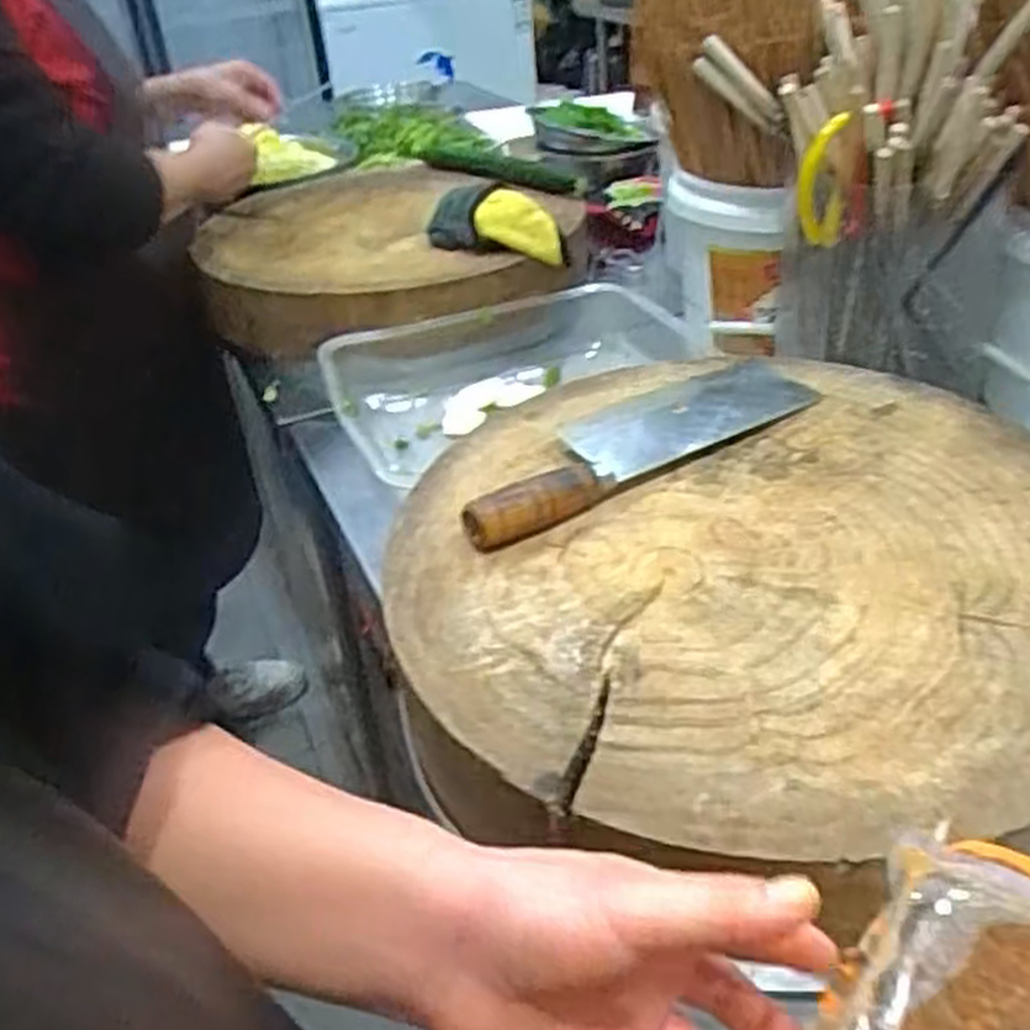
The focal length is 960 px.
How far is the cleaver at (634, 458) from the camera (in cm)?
69.0
